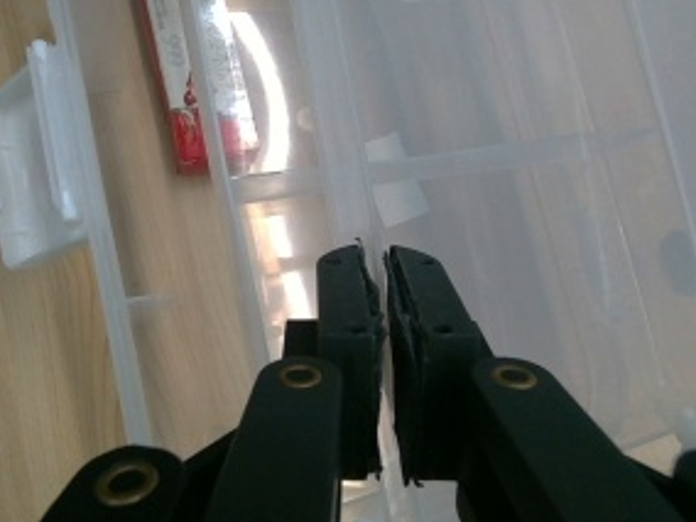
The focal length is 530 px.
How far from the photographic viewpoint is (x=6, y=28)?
0.26 m

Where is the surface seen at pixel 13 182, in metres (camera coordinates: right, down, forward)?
(-0.127, -0.030, 0.195)

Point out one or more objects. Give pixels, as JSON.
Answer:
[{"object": "inner tray", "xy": [493, 209]}]

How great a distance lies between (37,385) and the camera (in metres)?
0.23

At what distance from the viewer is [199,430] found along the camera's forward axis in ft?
0.84

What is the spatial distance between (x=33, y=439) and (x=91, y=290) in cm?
7.1

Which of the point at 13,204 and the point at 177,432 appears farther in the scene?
the point at 177,432

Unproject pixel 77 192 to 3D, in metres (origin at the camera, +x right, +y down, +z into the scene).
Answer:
(-0.087, -0.022, 0.167)

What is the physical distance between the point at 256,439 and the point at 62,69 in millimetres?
162

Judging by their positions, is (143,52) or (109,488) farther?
(143,52)

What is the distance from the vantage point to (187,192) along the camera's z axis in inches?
10.75

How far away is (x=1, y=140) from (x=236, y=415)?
0.526 feet

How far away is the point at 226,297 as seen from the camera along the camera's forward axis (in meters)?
0.27

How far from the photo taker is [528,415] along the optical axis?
0.07m

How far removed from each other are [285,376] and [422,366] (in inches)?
0.82

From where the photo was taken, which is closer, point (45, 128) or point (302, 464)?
point (302, 464)

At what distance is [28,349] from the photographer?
0.24 meters

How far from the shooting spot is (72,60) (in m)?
0.17
